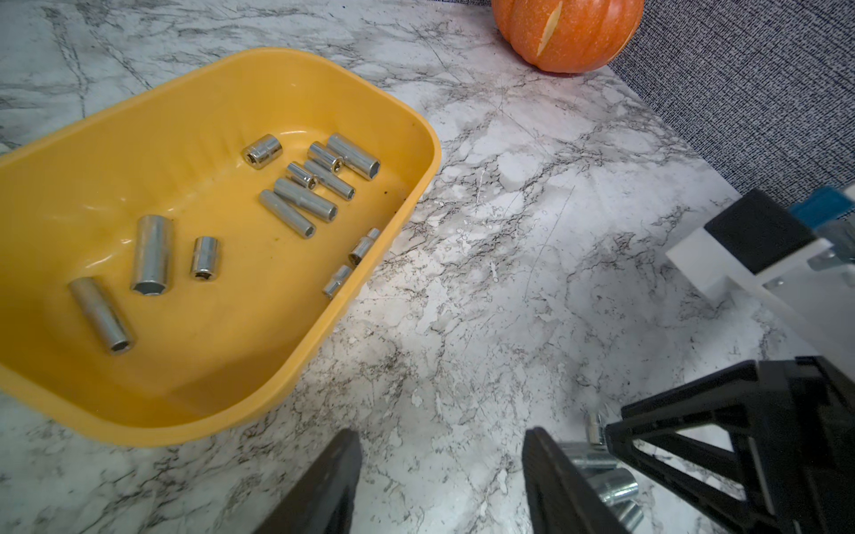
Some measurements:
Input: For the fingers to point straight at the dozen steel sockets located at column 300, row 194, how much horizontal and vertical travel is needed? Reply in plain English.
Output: It needs 101 millimetres left and 35 millimetres up.
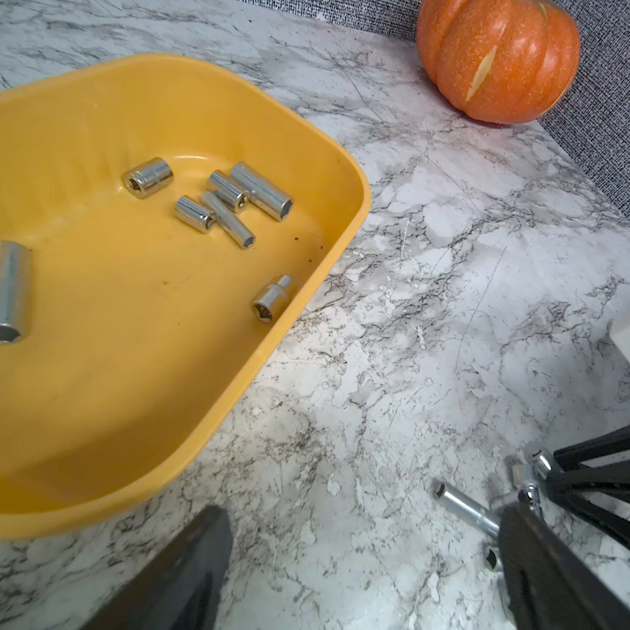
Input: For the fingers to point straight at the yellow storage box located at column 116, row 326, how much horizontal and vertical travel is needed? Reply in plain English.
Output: It needs 125 millimetres left and 4 millimetres up.
